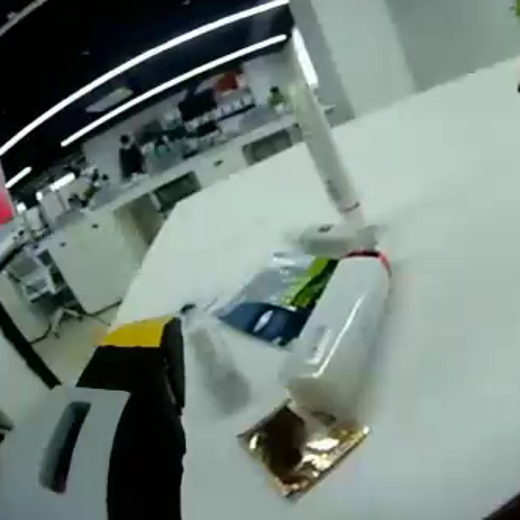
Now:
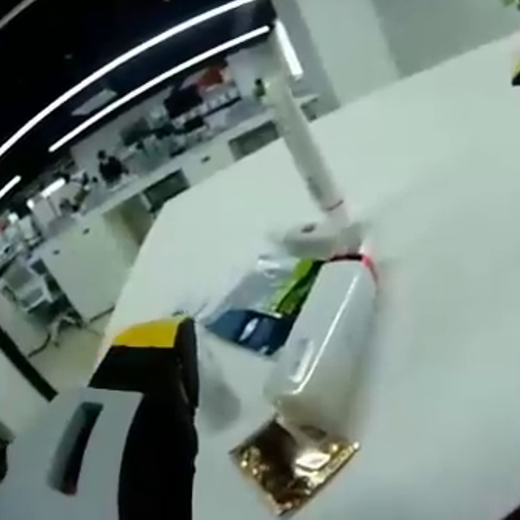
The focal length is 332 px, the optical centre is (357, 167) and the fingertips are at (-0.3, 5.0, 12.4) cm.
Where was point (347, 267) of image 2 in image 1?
[364, 263]
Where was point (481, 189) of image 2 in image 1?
[492, 198]
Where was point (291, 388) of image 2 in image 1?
[309, 370]
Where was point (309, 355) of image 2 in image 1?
[326, 342]
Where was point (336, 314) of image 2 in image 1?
[354, 306]
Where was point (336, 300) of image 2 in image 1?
[353, 294]
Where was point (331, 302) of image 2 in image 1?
[348, 295]
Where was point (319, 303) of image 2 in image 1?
[335, 297]
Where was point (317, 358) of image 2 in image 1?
[335, 344]
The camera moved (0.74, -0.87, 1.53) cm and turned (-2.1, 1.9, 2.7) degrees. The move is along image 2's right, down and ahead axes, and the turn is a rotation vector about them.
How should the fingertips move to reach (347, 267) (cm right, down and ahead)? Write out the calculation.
In image 1: (364, 263)
Lens distortion: small
With the camera's turn undone = (364, 263) rotated by (2.1, -1.9, -2.7) degrees = (357, 250)
Disparity in y = 250 - 267 = -17 px
Pixels from centre = 250 - 167 = 83 px
Depth = (focal length × move down - pixels from centre × move ahead) / disparity = (332 × (-0.87) - 83 × 1.53) / (-17) = (-288.84 - 126.99) / (-17) = -415.83 / (-17) = 24.5 cm
Right of the camera ≈ -0.8 cm
Down from the camera ≈ 7.6 cm
Offset = (right, down, depth) - fingertips = (-0.8, 7.6, 24.5) - (-0.3, 5.0, 12.4) = (-0.5, 2.6, 12.1) cm
Would closing now pinch that exact spot? no
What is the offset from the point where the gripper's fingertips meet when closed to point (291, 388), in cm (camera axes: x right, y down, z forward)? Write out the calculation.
In image 1: (309, 370)
Lens distortion: too large to triangulate
Depth by eye ≈ 14.7 cm
Right of the camera ≈ -3.6 cm
Down from the camera ≈ 11.8 cm
Offset = (right, down, depth) - fingertips = (-3.6, 11.8, 14.7) - (-0.3, 5.0, 12.4) = (-3.3, 6.8, 2.3) cm
Would closing now pinch that exact spot? no
